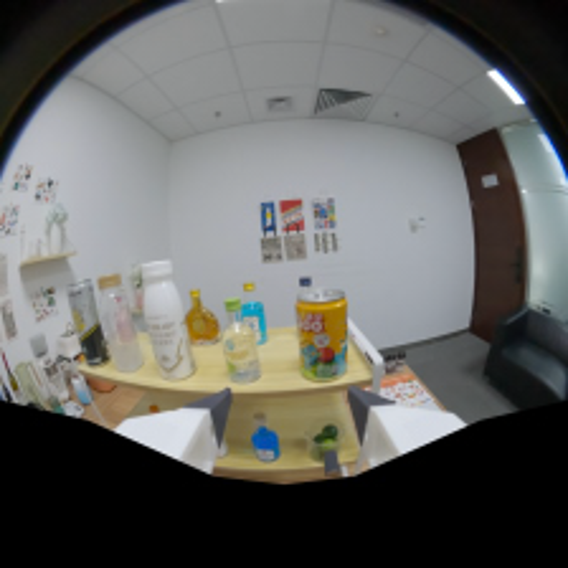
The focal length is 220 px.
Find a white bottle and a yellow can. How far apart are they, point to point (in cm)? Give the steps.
White bottle: pixel (166, 323), depth ≈ 22.7 cm
Yellow can: pixel (323, 335), depth ≈ 21.4 cm
Gap in the image plane ≈ 17.5 cm
Depth gap = 22.7 - 21.4 = 1.3 cm
Straight-line distance = sqrt(gap in the image plane^2 + depth gap^2) = sqrt(17.5^2 + 1.3^2) = 17.5 cm
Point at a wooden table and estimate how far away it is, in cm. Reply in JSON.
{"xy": [272, 376], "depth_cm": 24.8}
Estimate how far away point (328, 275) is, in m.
2.056
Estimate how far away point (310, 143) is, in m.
1.838
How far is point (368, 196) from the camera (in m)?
1.927
